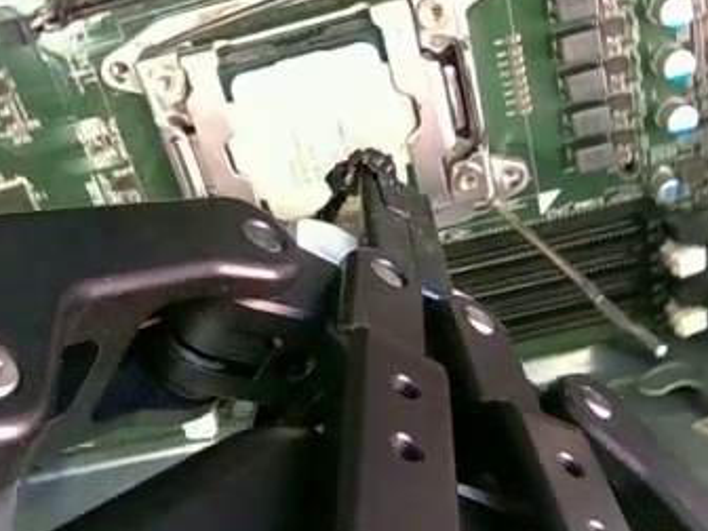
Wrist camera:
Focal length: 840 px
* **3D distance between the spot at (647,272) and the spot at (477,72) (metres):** 0.080
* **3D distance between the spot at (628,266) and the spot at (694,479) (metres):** 0.140
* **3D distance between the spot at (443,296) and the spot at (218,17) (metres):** 0.112
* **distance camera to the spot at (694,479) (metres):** 0.116
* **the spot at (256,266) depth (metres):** 0.110
